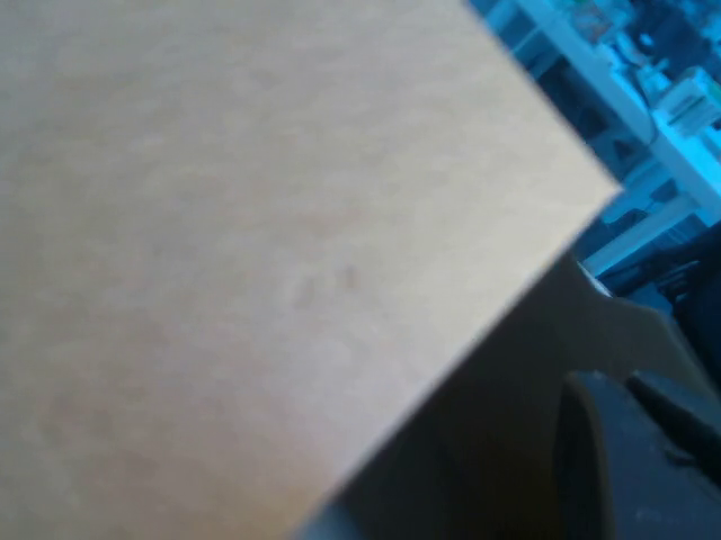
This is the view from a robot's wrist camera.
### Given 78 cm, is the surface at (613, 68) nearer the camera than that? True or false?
false

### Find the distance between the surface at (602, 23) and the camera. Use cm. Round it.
about 115 cm

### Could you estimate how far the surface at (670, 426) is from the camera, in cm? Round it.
about 10 cm

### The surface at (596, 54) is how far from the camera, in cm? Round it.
about 110 cm

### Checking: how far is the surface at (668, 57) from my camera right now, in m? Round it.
about 1.24 m

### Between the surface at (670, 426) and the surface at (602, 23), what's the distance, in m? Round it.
about 1.20 m

